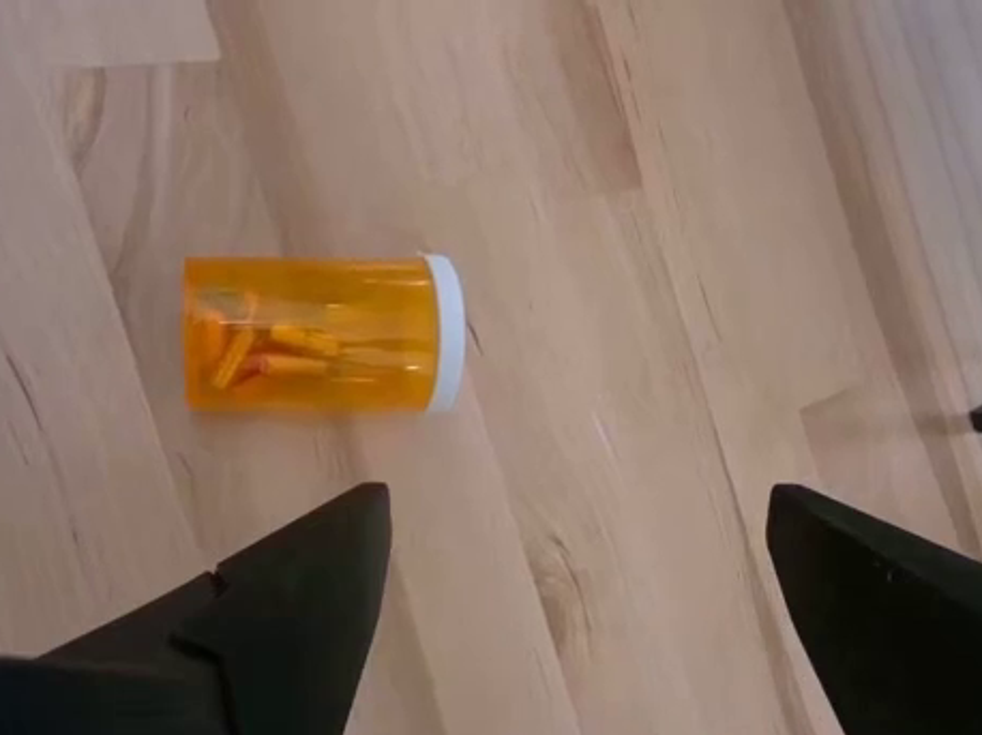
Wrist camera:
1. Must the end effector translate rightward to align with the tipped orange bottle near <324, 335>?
No.
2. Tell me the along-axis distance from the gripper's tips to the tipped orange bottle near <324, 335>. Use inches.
3.1
